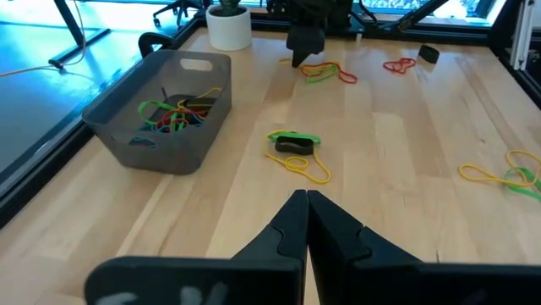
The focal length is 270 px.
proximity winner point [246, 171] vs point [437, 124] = Point [246, 171]
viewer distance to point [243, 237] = 30 cm
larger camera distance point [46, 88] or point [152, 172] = Point [46, 88]
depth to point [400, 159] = 38 cm
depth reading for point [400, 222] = 31 cm
